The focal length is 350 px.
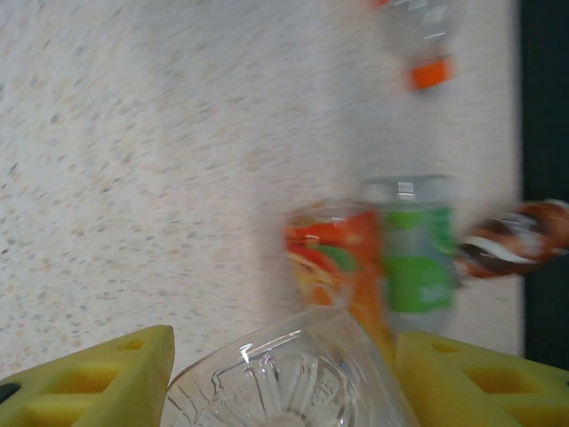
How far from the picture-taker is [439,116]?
0.319m

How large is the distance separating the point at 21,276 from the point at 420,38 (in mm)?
342

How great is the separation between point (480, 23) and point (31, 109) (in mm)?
386

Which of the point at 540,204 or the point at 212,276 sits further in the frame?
the point at 540,204

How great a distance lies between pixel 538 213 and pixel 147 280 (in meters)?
0.334

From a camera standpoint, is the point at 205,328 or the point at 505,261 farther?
the point at 505,261

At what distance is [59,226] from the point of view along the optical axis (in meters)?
0.188

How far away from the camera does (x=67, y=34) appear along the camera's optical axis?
0.185m

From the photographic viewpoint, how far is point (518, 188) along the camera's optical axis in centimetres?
38.2

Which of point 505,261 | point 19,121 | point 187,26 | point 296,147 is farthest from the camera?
point 505,261

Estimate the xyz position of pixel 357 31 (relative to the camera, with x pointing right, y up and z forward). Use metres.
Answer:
(0.057, 0.146, 0.272)

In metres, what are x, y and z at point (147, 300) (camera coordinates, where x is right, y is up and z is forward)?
(-0.084, -0.050, 0.210)

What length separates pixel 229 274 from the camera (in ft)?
0.766

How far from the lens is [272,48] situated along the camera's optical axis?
240 mm

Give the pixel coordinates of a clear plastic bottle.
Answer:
[284, 377]

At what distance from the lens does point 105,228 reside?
198 mm

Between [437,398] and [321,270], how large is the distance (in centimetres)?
13.4

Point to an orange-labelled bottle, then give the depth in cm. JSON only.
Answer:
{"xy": [334, 258], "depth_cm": 20.1}

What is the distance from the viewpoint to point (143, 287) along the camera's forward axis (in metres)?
0.209
